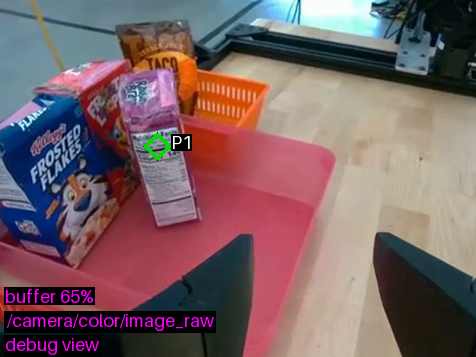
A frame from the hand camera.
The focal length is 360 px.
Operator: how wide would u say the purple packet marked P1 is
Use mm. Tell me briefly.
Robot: Around 35mm across.
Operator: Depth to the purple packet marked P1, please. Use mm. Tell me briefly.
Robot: The camera is 261mm from the purple packet marked P1.
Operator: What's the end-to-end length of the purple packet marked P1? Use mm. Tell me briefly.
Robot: Roughly 128mm at its longest.
